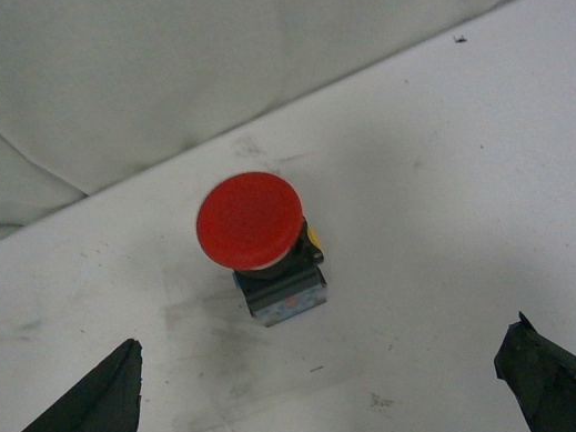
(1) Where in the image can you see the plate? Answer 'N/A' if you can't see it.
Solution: N/A
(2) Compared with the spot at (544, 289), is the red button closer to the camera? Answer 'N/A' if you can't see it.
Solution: Yep
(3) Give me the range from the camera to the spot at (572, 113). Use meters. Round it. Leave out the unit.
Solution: 0.24
